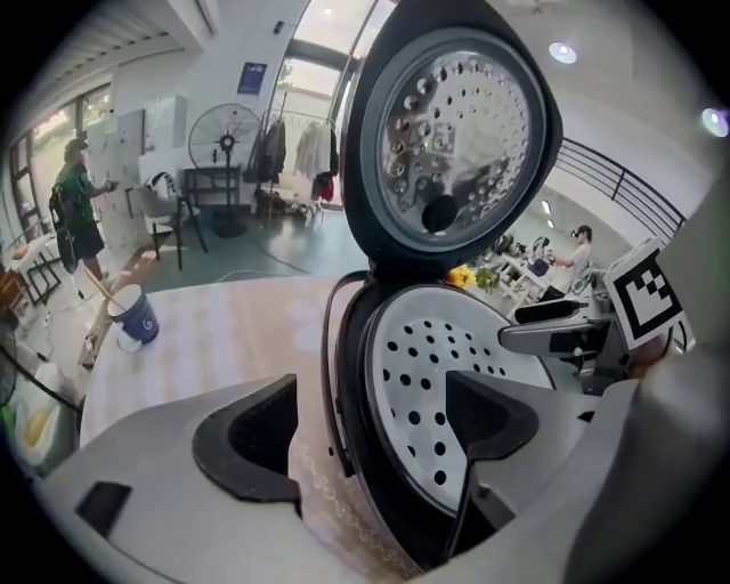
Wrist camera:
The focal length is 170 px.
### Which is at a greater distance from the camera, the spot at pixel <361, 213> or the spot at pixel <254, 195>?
The spot at pixel <254, 195>

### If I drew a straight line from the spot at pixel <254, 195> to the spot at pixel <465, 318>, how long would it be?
290.7 centimeters

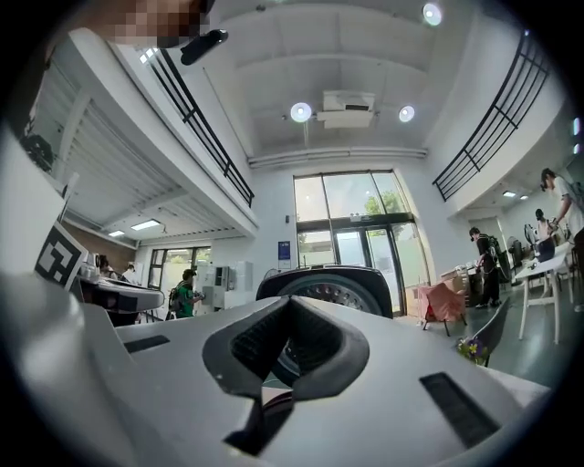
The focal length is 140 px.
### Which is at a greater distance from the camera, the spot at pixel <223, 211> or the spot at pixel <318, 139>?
The spot at pixel <318, 139>

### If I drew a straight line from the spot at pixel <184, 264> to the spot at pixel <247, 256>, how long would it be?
249.9 centimeters

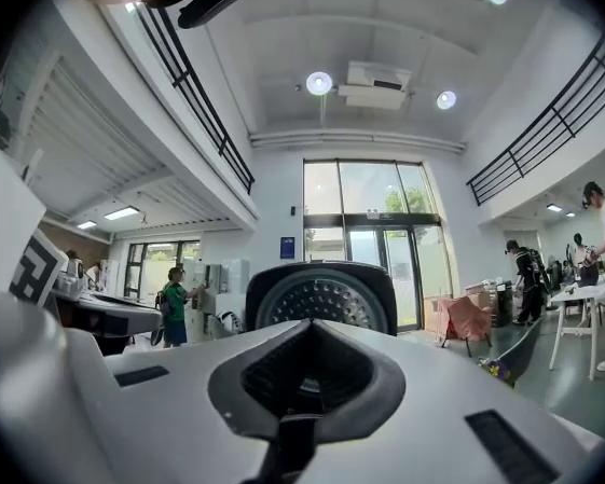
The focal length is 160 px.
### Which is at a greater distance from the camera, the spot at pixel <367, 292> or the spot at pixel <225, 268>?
The spot at pixel <225, 268>

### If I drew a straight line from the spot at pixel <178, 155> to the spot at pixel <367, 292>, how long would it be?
203.8 centimeters

